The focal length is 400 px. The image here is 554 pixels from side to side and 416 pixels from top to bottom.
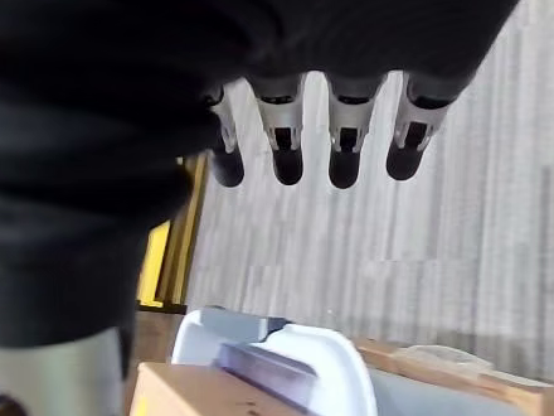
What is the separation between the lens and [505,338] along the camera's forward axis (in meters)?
0.635

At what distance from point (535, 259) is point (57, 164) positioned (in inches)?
29.16

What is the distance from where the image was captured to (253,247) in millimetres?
1476

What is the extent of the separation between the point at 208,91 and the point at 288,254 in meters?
1.220

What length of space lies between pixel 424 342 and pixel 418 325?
0.116 feet

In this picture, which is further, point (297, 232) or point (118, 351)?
point (297, 232)

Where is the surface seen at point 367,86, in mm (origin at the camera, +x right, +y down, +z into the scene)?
(26, -34, 116)

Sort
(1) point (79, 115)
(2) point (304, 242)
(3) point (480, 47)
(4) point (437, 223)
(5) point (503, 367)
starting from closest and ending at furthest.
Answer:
(1) point (79, 115), (3) point (480, 47), (5) point (503, 367), (4) point (437, 223), (2) point (304, 242)

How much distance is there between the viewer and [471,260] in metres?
0.729

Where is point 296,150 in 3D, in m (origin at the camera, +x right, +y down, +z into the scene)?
(0.008, -0.023, 0.166)

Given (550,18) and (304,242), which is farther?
(304,242)

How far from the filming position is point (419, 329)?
2.567 ft

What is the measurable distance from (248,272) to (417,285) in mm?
765

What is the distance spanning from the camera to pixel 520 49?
75.9 centimetres

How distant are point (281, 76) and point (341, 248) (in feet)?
3.243

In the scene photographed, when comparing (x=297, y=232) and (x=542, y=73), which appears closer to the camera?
(x=542, y=73)

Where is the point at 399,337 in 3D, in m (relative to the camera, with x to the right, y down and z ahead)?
(0.263, 0.276, 0.820)

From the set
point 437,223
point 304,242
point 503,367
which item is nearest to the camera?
point 503,367

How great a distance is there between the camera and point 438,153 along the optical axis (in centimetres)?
85.9

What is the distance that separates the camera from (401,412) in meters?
0.267

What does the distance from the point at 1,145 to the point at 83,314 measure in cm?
2.3

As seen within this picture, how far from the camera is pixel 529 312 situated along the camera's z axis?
61.4cm

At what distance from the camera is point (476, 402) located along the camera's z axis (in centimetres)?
35.2
